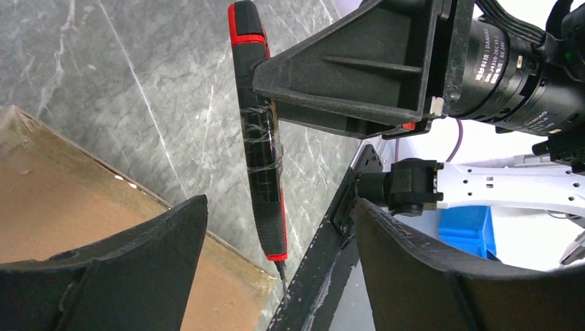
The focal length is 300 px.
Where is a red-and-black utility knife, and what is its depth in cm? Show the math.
Pixel: (263, 147)
Edges: (245, 153), (281, 148)
Size in pixels = sqrt((281 - 245)**2 + (153 - 148)**2) = 36 px
Physical size ~ 2.0 cm
Distance = focal length * physical size / size in pixels = 300 * 2.0 / 36 = 16.7 cm
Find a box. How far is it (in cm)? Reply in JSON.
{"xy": [72, 201], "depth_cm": 19.6}
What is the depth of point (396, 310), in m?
0.088
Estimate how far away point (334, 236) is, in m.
0.498
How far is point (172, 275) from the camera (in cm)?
10.5
